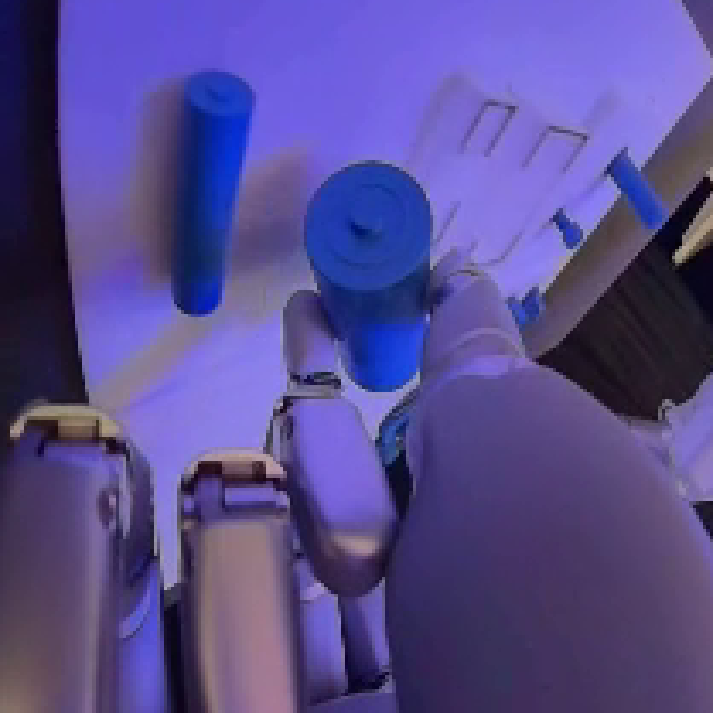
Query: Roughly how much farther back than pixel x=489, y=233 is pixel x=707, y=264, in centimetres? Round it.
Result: 183 centimetres
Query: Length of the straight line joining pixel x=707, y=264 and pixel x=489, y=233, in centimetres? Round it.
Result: 261 centimetres
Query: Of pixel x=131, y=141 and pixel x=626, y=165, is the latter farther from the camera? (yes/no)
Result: yes
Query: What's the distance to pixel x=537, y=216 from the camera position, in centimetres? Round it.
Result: 24 centimetres
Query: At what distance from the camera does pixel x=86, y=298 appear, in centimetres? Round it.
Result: 11 centimetres
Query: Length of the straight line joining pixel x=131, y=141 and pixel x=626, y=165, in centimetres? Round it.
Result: 26 centimetres
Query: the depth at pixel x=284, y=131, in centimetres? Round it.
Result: 11 centimetres
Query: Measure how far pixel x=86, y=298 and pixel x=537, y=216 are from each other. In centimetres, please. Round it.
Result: 22 centimetres
